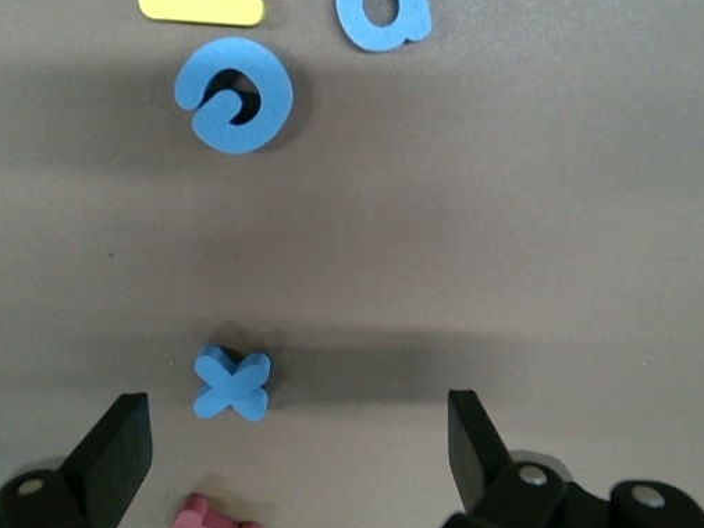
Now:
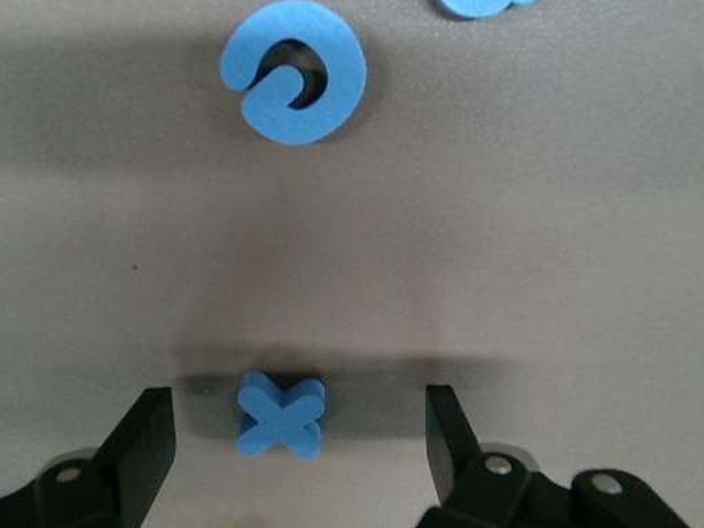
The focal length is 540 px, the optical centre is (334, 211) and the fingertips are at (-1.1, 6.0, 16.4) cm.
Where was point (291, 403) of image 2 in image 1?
[239, 372]
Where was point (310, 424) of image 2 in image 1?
[257, 389]
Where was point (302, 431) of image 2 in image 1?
[250, 396]
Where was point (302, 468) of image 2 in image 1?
[252, 429]
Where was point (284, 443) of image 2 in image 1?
[235, 407]
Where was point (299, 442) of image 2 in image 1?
[248, 406]
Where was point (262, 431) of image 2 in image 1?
[215, 395]
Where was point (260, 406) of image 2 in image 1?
[214, 373]
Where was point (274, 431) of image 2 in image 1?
[226, 395]
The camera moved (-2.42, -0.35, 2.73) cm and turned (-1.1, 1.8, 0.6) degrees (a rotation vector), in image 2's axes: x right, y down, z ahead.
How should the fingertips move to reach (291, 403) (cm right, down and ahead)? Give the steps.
Same point in image 1: (239, 372)
Lens distortion: small
Without the rotation = (239, 372) rotated by (1.1, -1.8, -0.6) degrees = (224, 363)
Shift in x = 224 - 291 = -67 px
Pixels from centre = 224 - 334 = -110 px
Depth = (focal length · move right - pixels from centre · move ahead) / shift = (540 · (-2.42) - (-110) · 2.73) / (-67) = (-1306.8 - (-300.3)) / (-67) = -1006.5 / (-67) = 15.0 cm
Right of the camera = (x - centre x) · depth / focal length = (291 - 334) · 15.0 / 540 = -1.2 cm
Down from the camera = (y - centre y) · depth / focal length = (403 - 211) · 15.0 / 540 = 5.3 cm
Offset = (right, down, depth) - fingertips = (-1.2, 5.3, 15.0) - (-1.1, 6.0, 16.4) = (-0.1, -0.7, -1.4) cm
If I closed now, would that point be between the fingertips? yes
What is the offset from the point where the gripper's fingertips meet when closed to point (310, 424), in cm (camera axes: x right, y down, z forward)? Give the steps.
Same point in image 1: (257, 389)
Lens distortion: small
Without the rotation = (257, 389) rotated by (1.1, -1.8, -0.6) degrees = (242, 379)
Shift in x = 242 - 310 = -68 px
Pixels from centre = 242 - 334 = -92 px
Depth = (focal length · move right - pixels from centre · move ahead) / shift = (540 · (-2.42) - (-92) · 2.73) / (-68) = (-1306.8 - (-251.16)) / (-68) = -1055.64 / (-68) = 15.5 cm
Right of the camera = (x - centre x) · depth / focal length = (310 - 334) · 15.5 / 540 = -0.7 cm
Down from the camera = (y - centre y) · depth / focal length = (424 - 211) · 15.5 / 540 = 6.1 cm
Offset = (right, down, depth) - fingertips = (-0.7, 6.1, 15.5) - (-1.1, 6.0, 16.4) = (0.4, 0.1, -0.9) cm
If I closed now, would that point be between the fingertips? yes
